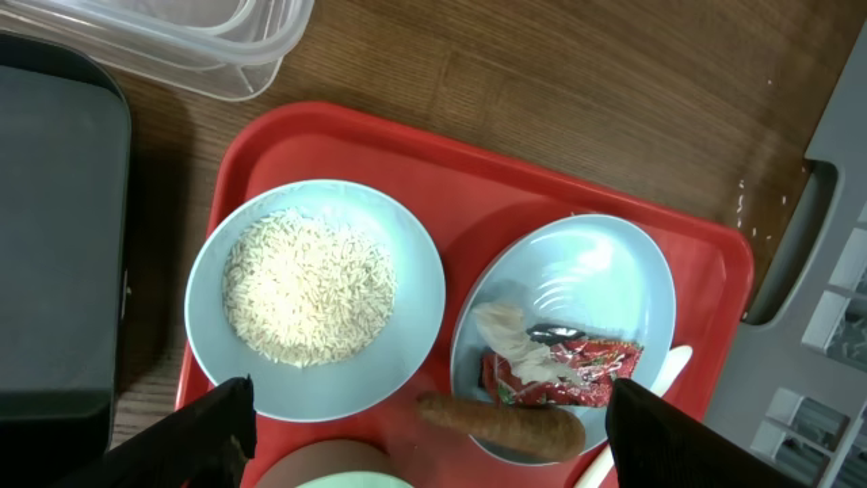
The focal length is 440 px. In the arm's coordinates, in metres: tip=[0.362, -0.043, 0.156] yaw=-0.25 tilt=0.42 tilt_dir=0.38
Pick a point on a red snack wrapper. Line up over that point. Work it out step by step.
Red snack wrapper: pixel (603, 359)
Spot straight below the gripper: (333, 250)
Offset right in the image ≈ 0.193 m
Offset up in the image ≈ -0.095 m
Image right, in the arm's axes = (cos(yaw), sin(yaw)) = (cos(-0.25), sin(-0.25)) = (0.969, -0.247)
Image up, in the arm's axes = (-sin(yaw), cos(yaw)) = (0.247, 0.969)
Move = offset right · image right + offset up · image up = 0.193 · (0.969, -0.247) + (-0.095) · (0.247, 0.969) = (0.164, -0.140) m
Goal = tip + move = (0.362, -0.043) + (0.164, -0.140) = (0.526, -0.183) m
Length of the move = √(0.164² + (-0.140)²) = 0.216 m
Lined up to begin with (within 0.02 m)? 0.216 ≥ 0.02, so no
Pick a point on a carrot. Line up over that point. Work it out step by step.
Carrot: pixel (537, 431)
Spot straight below the gripper: (333, 250)
Offset right in the image ≈ 0.121 m
Offset up in the image ≈ -0.122 m
Image right, in the arm's axes = (cos(yaw), sin(yaw)) = (cos(-0.25), sin(-0.25)) = (0.969, -0.247)
Image up, in the arm's axes = (-sin(yaw), cos(yaw)) = (0.247, 0.969)
Move = offset right · image right + offset up · image up = 0.121 · (0.969, -0.247) + (-0.122) · (0.247, 0.969) = (0.087, -0.148) m
Goal = tip + move = (0.362, -0.043) + (0.087, -0.148) = (0.449, -0.191) m
Length of the move = √(0.087² + (-0.148)²) = 0.172 m
Lined up to begin with (within 0.02 m)? 0.172 ≥ 0.02, so no
